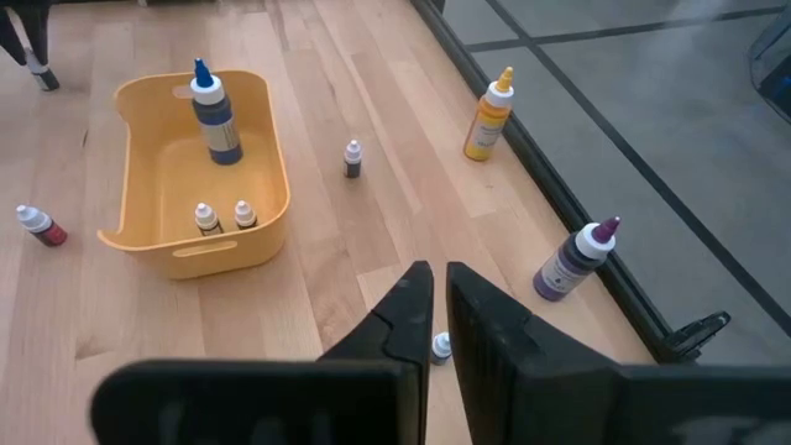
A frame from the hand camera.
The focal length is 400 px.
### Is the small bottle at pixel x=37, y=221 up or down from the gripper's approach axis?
down

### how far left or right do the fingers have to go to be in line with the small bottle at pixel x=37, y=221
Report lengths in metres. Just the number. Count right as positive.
-0.317

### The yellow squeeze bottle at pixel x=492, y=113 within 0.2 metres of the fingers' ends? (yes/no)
no

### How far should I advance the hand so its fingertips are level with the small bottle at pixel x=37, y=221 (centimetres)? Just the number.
22.4

